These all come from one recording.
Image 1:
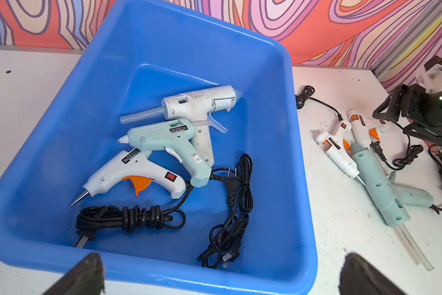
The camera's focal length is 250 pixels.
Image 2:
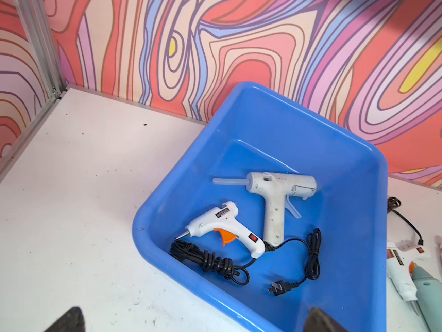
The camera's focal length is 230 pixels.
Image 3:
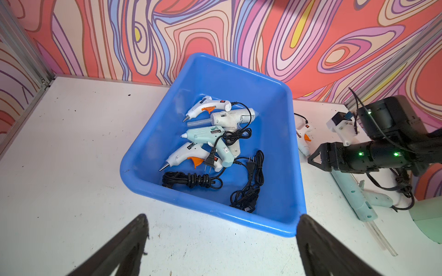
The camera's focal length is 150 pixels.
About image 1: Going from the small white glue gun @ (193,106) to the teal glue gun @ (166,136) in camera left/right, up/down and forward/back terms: 3 centimetres to the left, 5 centimetres down and 7 centimetres back.
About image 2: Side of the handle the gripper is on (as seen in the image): left
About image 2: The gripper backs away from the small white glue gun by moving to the left.
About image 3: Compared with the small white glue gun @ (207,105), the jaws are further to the right in the image.
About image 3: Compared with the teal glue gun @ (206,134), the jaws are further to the right in the image.
